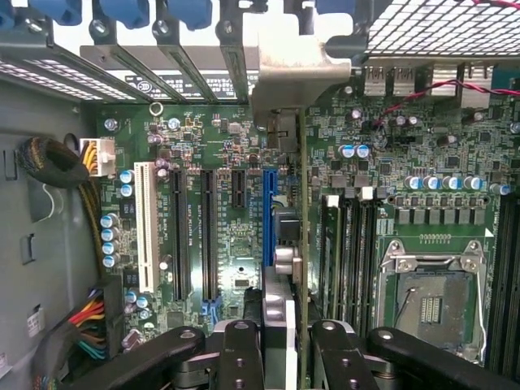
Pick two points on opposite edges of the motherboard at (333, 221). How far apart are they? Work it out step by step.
Actual size ≈ 27.2 cm
Edge pixels: (103, 210), (497, 230)
Size in the image = √((497 - 103)² + (230 - 210)²) = 395 px
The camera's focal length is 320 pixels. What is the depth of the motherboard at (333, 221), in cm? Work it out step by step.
Depth = focal length · actual size / size in the image = 320 · 27.2 / 395 = 22.0 cm
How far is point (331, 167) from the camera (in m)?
0.21
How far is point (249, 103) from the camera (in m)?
0.21
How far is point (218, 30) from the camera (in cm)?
10.2
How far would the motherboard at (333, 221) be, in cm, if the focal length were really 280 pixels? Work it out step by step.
Depth = focal length · actual size / size in the image = 280 · 27.2 / 395 = 19.3 cm
